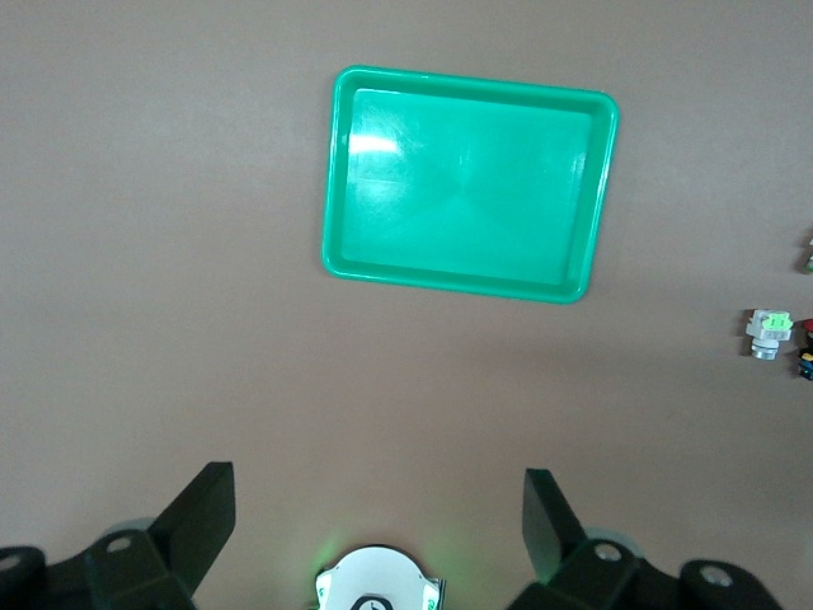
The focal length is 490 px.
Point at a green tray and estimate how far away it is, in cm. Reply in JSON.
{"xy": [469, 179], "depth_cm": 61.7}
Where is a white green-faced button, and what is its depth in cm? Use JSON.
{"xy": [770, 333], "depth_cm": 62.0}
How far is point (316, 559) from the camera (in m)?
0.75
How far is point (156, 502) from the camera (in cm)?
74.0
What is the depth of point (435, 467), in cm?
70.8
